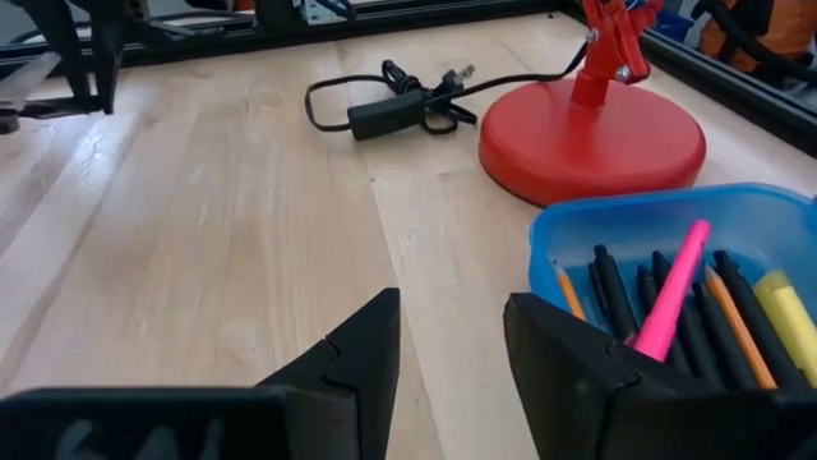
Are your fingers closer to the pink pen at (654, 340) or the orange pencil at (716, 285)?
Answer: The pink pen
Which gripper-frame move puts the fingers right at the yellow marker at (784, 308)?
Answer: Right: 155 mm, then down: 40 mm, then forward: 63 mm
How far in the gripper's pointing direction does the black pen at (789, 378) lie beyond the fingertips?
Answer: 37 mm
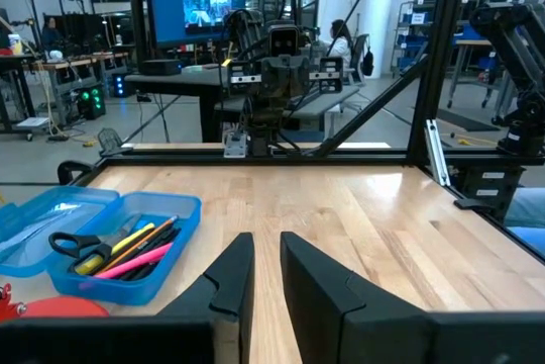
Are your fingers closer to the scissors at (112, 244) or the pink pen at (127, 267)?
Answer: The pink pen
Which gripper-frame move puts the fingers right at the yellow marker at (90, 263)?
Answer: Left: 196 mm, then down: 183 mm, then forward: 264 mm
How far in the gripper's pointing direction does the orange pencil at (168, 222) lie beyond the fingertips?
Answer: 355 mm
